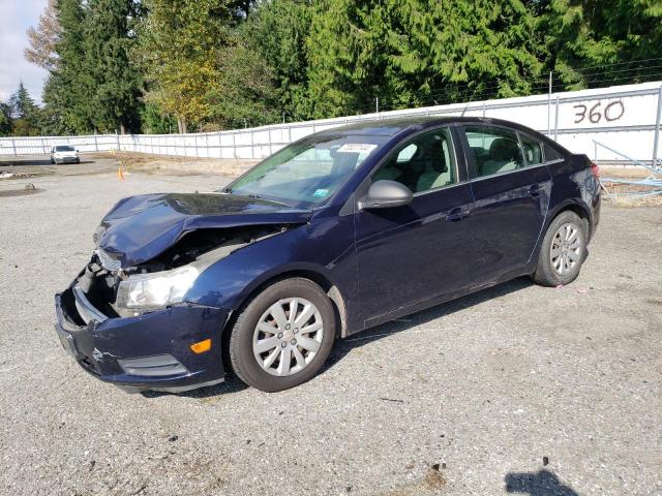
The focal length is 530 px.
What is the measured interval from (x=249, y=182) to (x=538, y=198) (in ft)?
8.23

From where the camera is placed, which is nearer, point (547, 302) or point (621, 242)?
point (547, 302)

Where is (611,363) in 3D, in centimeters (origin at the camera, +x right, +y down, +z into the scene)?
(185, 76, 349)

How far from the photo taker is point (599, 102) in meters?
15.0

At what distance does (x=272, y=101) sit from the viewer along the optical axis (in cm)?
3778

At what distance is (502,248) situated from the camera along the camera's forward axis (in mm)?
4359

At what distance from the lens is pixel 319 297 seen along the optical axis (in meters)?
3.33

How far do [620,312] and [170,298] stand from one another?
358cm

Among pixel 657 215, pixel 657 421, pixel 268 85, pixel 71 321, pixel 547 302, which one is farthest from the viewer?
pixel 268 85

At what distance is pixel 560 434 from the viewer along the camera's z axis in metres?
2.74

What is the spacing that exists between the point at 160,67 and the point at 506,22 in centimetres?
3244

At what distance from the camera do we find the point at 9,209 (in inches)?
504

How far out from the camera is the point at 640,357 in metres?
3.55

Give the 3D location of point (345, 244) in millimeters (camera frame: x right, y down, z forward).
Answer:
(98, -24, 3455)

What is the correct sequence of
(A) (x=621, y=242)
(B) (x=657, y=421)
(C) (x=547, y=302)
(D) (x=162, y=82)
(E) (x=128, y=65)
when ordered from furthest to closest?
(E) (x=128, y=65)
(D) (x=162, y=82)
(A) (x=621, y=242)
(C) (x=547, y=302)
(B) (x=657, y=421)

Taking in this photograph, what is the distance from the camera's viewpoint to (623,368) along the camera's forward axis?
341cm

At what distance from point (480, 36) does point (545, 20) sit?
8.80 ft

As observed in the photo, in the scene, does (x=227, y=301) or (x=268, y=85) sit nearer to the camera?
(x=227, y=301)

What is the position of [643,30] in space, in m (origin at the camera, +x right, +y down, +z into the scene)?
(10.64, -7.40, 17.95)

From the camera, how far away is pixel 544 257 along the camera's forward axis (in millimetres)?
4766

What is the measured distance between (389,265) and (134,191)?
1426 cm

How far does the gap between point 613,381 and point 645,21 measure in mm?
18861

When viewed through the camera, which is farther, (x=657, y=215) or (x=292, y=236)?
(x=657, y=215)
